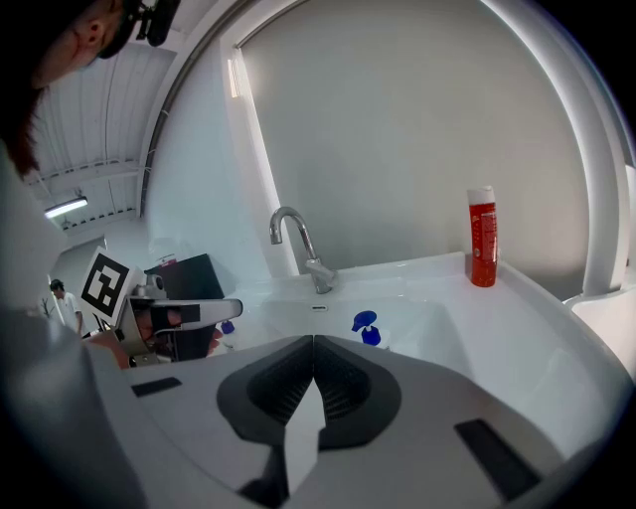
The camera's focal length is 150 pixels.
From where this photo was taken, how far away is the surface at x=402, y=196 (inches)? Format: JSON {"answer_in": 17.3}
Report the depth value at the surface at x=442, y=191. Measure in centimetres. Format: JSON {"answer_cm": 38.0}
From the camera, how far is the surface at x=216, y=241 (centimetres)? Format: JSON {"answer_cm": 74.1}
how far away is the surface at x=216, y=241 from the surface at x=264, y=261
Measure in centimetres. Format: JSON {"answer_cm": 38.7}
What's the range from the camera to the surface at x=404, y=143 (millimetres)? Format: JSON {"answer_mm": 388}
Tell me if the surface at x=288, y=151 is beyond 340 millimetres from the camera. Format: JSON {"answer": true}
